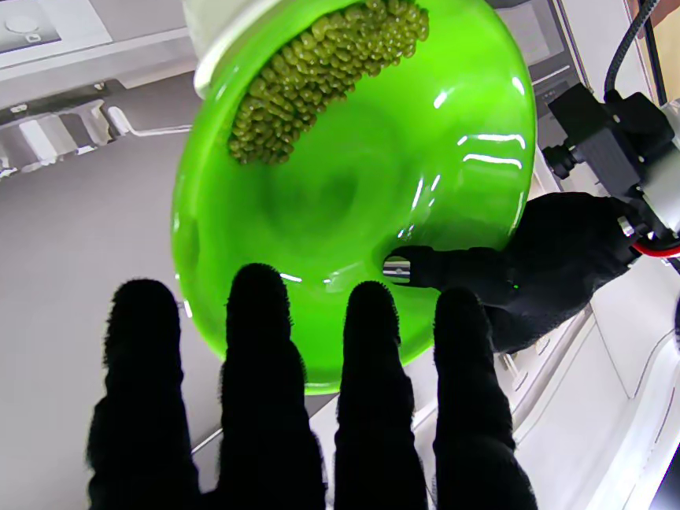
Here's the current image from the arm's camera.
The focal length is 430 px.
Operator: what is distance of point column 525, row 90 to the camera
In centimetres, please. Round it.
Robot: 19 centimetres.
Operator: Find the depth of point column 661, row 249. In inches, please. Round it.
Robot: 8 inches.
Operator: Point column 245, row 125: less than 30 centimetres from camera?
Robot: Yes.
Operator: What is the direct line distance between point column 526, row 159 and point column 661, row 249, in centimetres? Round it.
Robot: 8 centimetres.
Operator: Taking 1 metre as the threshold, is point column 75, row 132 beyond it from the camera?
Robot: No.
